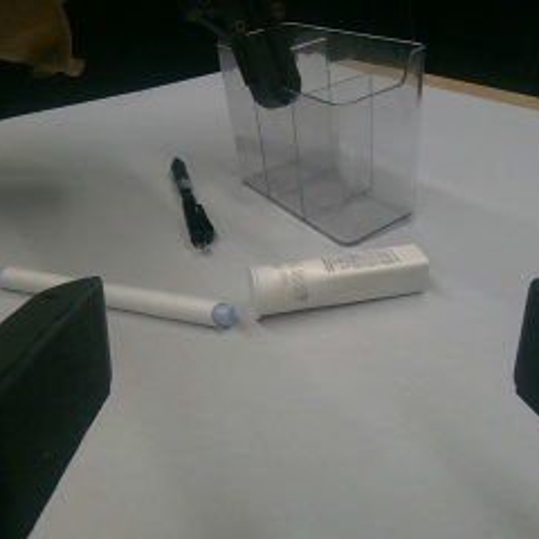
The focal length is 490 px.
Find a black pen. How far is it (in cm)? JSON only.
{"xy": [196, 218], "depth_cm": 31.5}
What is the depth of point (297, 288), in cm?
23.3
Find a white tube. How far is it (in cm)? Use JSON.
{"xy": [362, 275], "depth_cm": 23.7}
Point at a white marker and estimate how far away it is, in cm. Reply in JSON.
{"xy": [147, 302], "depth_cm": 24.7}
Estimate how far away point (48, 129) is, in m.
0.52
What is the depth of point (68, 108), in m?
0.58
